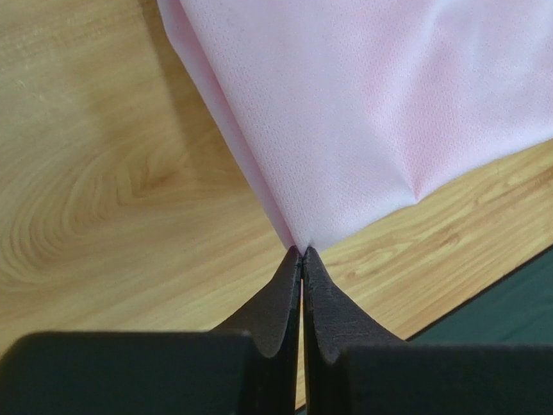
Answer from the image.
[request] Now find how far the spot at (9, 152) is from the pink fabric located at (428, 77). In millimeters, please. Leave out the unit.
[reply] 165
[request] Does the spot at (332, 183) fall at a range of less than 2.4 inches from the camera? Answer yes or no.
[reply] No.
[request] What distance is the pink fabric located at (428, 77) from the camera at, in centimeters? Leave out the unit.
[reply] 17.4
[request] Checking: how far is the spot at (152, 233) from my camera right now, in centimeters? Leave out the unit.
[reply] 18.2
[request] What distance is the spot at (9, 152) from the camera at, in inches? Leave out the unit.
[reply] 6.0
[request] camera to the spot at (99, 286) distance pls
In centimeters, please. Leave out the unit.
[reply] 18.2
